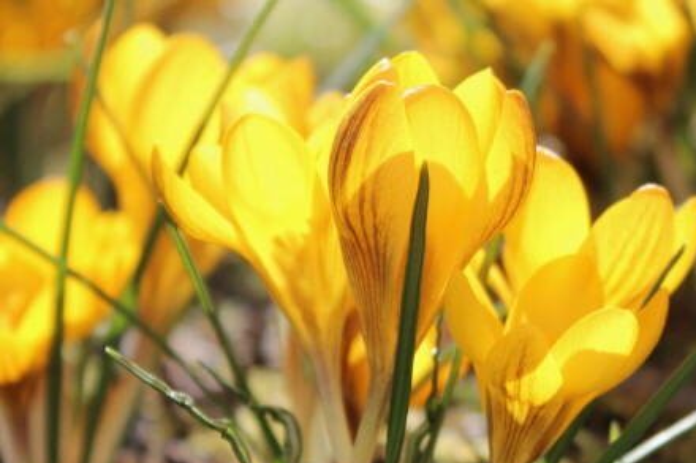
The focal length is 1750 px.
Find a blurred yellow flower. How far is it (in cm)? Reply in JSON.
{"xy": [271, 228], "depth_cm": 27.8}
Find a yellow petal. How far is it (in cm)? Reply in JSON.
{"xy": [374, 209], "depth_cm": 26.4}
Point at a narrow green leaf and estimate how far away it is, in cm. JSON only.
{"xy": [407, 334], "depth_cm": 27.5}
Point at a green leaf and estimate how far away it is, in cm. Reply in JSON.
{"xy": [603, 460], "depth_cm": 29.3}
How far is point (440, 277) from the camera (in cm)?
27.7
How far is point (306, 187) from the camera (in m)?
0.276
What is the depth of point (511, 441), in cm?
28.4
